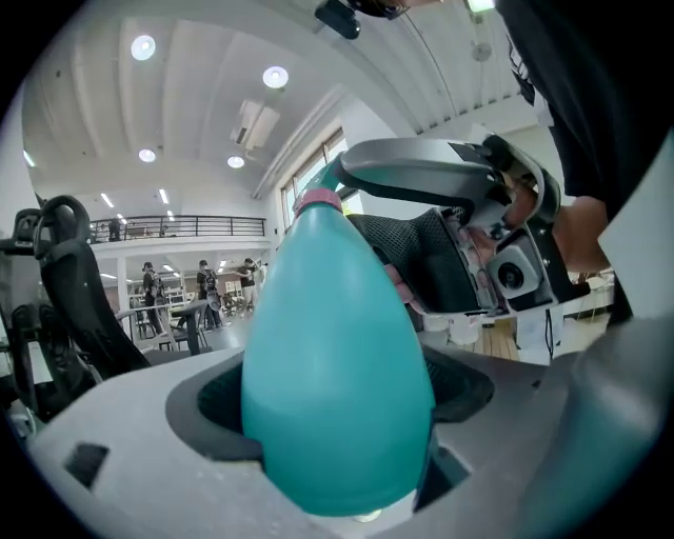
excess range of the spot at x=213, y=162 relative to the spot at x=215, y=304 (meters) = 1.1
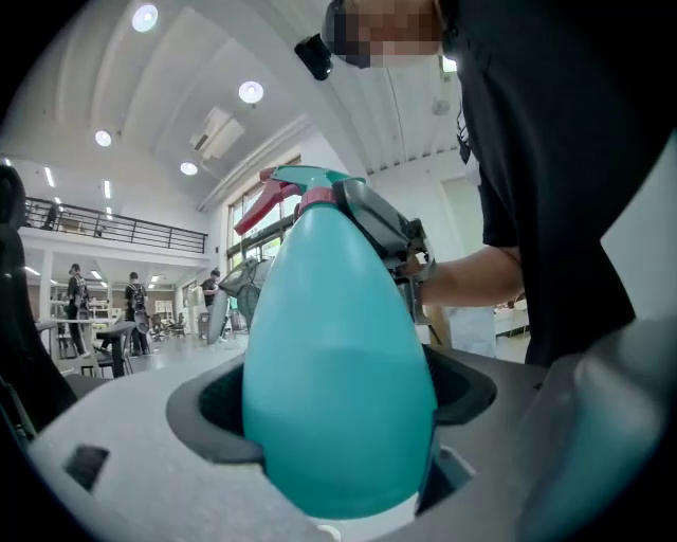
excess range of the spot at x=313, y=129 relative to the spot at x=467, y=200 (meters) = 1.1
